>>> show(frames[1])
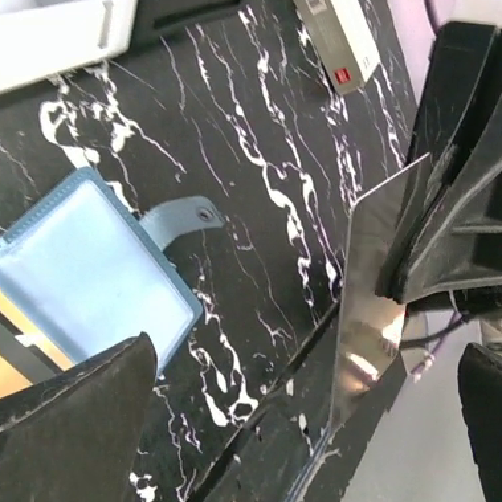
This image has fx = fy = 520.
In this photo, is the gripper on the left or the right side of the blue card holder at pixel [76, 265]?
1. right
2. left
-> 1
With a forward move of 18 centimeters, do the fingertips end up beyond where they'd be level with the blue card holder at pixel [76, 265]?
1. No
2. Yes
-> 2
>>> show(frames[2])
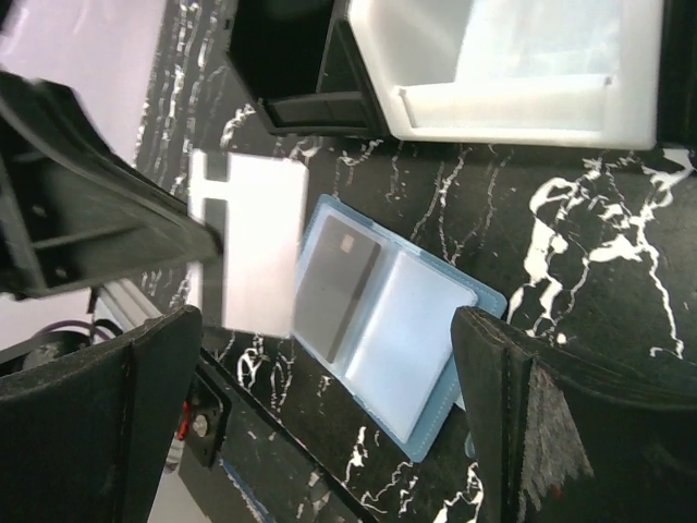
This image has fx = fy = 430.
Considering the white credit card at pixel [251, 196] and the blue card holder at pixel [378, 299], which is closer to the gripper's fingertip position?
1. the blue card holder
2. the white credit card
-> 2
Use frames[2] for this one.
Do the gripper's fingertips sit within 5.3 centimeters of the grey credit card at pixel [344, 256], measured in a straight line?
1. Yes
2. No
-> 2
